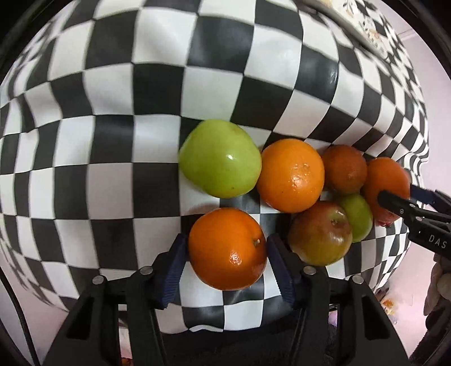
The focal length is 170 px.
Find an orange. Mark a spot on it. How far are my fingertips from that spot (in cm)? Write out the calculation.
Where the fingertips would meet: pixel (228, 236), depth ≈ 13.1 cm
Orange: pixel (226, 240), depth ≈ 9.7 cm
Forward = object depth − fingertip depth = 9.7 − 13.1 = -3.4 cm
Right of the fingertips ≈ -0.1 cm
Down from the fingertips ≈ -0.6 cm
Distance = √(forward² + right² + down²) = √((-3.4)² + (-0.1)² + (-0.6)²) = 3.5 cm
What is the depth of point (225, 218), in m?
0.105
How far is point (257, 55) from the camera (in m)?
0.076
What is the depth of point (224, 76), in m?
0.087
